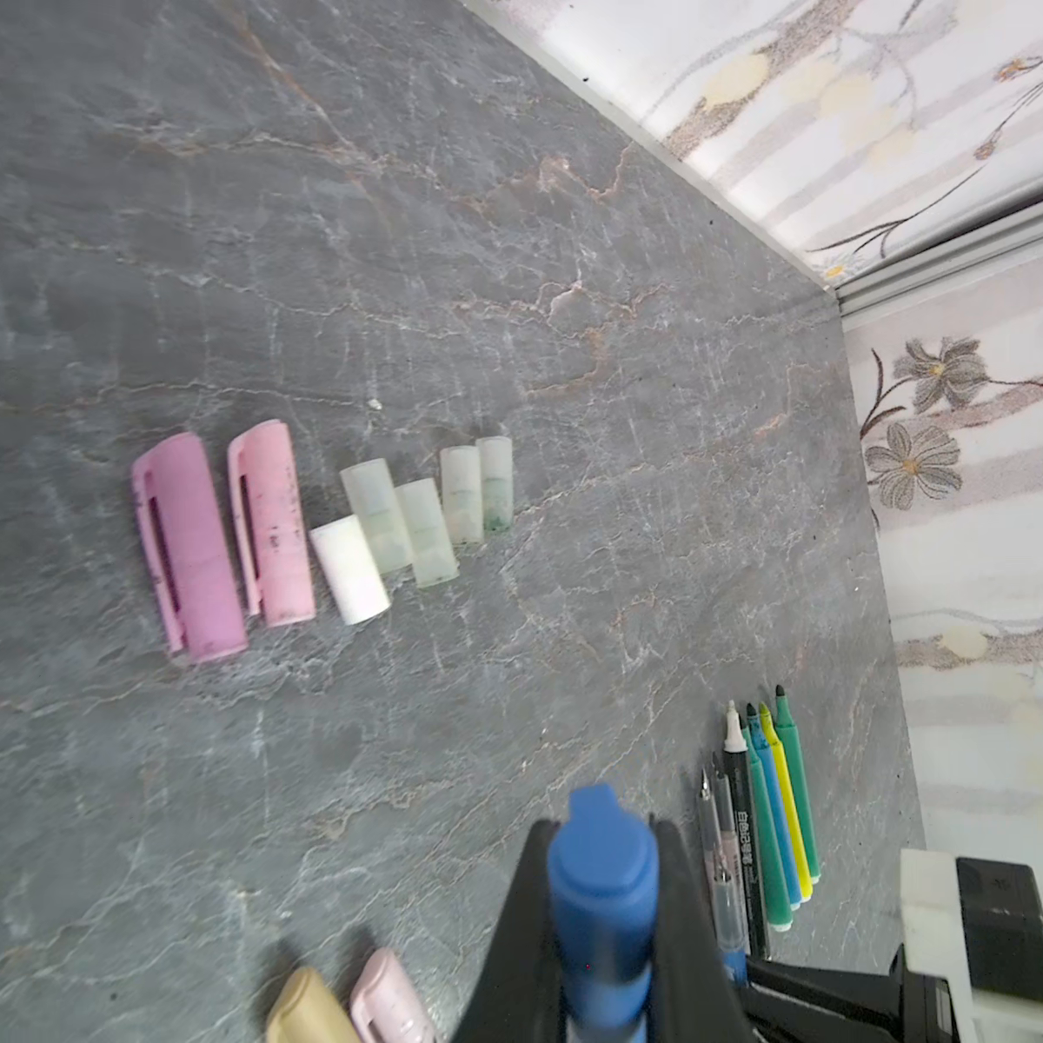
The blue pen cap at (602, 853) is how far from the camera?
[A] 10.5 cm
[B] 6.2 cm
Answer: B
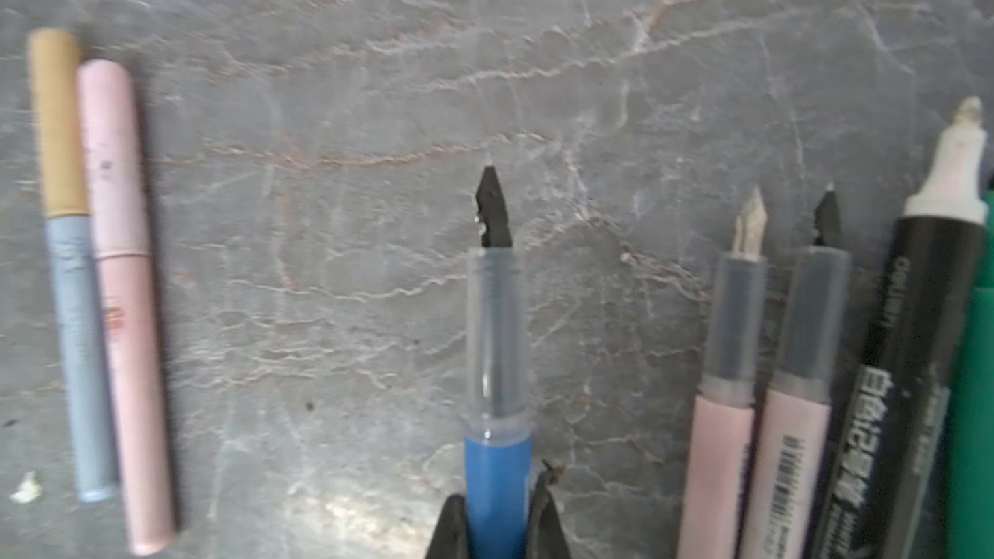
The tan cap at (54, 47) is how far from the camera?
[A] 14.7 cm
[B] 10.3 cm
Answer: A
